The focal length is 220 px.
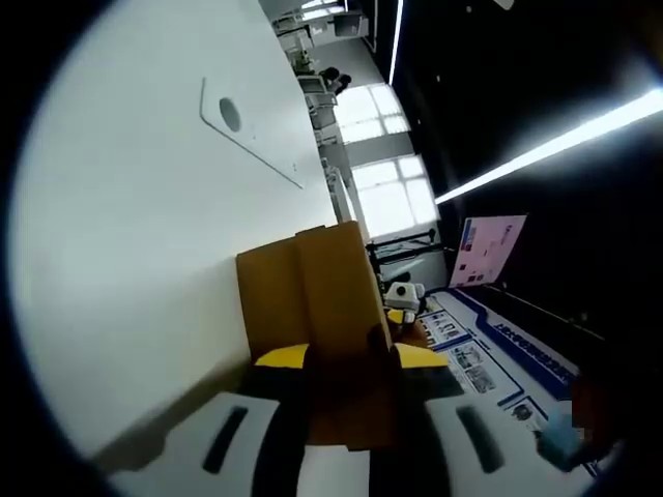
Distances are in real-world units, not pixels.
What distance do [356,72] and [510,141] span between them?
4706 mm

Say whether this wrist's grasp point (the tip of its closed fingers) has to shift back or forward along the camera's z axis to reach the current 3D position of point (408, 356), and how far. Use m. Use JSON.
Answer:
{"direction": "back", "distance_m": 0.029}

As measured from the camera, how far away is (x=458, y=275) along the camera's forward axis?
3.689 feet

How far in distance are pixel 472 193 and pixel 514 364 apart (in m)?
2.909

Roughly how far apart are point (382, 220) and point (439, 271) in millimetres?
1841

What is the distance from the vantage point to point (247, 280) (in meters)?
0.135

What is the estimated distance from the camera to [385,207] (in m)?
5.028

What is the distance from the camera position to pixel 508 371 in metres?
1.392

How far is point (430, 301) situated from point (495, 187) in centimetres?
274.0

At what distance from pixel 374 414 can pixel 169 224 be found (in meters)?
0.156

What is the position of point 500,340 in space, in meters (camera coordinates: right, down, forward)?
(1.805, 1.049, 1.940)

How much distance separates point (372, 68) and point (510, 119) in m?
4.625

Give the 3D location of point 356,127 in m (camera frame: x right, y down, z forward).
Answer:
(0.239, -3.051, 4.804)

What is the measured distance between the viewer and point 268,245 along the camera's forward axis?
5.33 inches

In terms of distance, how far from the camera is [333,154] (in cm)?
353.6

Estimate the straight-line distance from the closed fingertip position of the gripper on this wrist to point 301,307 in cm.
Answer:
3.0

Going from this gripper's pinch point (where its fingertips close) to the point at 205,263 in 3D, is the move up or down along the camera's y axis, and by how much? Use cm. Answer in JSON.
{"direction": "up", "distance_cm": 4.2}

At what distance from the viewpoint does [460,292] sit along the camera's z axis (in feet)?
13.539

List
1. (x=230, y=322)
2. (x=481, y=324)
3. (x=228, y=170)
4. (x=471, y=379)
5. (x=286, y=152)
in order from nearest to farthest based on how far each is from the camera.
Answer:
(x=230, y=322) → (x=228, y=170) → (x=286, y=152) → (x=471, y=379) → (x=481, y=324)

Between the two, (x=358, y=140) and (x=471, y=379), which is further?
(x=358, y=140)

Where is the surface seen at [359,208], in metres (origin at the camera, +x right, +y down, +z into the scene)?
(0.296, -0.980, 4.998)

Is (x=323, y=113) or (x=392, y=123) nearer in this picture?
(x=323, y=113)

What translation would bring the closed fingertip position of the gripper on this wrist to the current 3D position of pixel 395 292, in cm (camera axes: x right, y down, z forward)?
(11.4, 4.7, 37.1)

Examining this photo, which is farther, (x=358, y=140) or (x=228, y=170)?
(x=358, y=140)

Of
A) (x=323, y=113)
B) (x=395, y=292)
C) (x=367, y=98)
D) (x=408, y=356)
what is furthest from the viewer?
(x=367, y=98)

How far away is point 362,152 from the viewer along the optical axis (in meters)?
4.891

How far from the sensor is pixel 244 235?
0.574ft
